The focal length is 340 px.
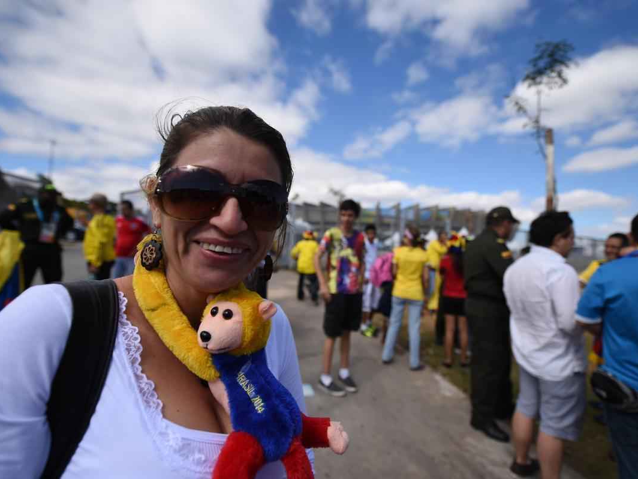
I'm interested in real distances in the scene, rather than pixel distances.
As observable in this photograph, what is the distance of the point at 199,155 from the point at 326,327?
3513mm

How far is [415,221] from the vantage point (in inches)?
528

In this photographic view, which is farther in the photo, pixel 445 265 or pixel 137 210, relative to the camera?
pixel 137 210

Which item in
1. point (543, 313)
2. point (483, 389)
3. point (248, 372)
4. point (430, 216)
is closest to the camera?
point (248, 372)

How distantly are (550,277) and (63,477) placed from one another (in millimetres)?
3168

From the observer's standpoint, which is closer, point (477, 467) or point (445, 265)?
point (477, 467)

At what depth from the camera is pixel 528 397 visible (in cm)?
290

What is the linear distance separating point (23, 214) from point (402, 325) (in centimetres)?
667

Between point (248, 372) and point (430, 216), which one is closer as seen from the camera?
point (248, 372)

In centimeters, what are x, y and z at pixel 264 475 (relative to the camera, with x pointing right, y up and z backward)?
(-16, -70, -100)

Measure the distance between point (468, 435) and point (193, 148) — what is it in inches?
151

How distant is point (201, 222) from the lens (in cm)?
107

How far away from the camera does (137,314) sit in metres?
1.04

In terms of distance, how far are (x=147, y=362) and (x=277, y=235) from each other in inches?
33.0

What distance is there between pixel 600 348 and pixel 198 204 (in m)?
4.55

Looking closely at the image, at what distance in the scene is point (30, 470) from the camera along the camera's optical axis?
0.79 m

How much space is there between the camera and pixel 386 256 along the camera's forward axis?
6.43 m

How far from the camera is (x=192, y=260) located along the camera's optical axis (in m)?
1.05

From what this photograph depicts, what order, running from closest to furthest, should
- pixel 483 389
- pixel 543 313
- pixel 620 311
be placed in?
pixel 620 311 → pixel 543 313 → pixel 483 389

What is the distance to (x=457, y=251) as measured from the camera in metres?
5.12

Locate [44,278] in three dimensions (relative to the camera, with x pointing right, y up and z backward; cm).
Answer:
(-406, -58, -511)

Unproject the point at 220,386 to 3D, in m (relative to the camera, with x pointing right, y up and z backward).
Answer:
(-0.28, -0.42, -0.97)

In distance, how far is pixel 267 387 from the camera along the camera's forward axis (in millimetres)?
965
